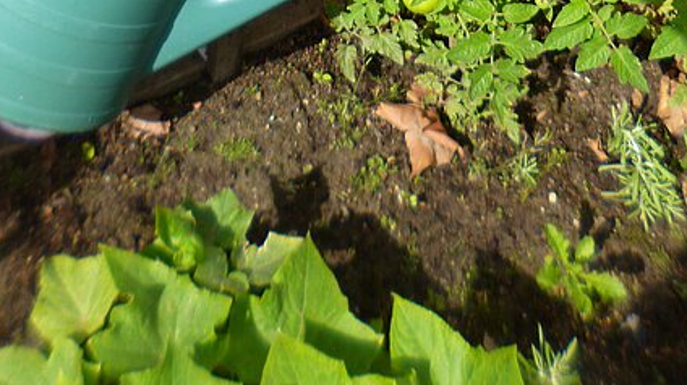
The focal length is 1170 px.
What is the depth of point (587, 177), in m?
1.510
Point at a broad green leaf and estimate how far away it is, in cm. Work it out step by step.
Location: (298, 319)
Opposite edges: (229, 329), (368, 325)
Span in the image = √((368 − 229)² + (329 − 325)²) = 139 px
Real span ≈ 12.7 cm
Distance = focal length × real span / span in the image = 1170 × 12.7 / 139 = 106.9 cm
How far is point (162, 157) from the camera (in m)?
1.457
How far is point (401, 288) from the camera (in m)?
1.358
